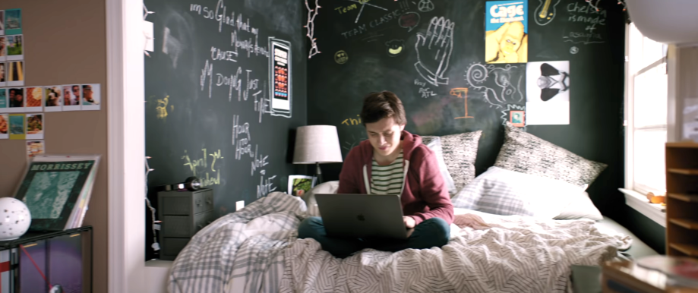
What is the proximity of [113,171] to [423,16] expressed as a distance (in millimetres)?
2585

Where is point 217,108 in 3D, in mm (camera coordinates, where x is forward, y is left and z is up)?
(2615, 724, 207)

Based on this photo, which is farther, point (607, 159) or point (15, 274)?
point (607, 159)

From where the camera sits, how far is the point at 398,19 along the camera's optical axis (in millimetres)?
3723

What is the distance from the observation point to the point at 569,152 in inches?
131

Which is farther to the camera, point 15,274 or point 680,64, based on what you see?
point 15,274

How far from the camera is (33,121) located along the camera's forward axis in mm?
2013

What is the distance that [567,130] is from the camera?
11.2 feet

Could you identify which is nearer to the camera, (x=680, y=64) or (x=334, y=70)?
(x=680, y=64)

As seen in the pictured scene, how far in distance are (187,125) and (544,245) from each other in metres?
1.70

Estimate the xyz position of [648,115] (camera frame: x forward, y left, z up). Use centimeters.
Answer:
(285, -179, 18)

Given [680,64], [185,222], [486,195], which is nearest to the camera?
[680,64]

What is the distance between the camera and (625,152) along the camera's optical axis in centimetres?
321

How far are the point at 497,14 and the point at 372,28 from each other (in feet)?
3.12

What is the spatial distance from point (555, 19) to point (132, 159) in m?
2.97

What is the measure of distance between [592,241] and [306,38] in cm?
279

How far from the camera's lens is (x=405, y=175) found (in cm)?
208

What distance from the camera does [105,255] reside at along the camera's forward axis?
6.34 feet

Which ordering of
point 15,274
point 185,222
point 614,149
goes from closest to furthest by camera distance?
point 15,274, point 185,222, point 614,149

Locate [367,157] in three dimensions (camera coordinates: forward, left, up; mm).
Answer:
(2223, -85, -52)

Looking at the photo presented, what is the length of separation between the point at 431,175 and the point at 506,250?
1.49 feet

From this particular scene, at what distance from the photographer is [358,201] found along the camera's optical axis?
1722 millimetres

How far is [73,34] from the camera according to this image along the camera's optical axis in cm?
197
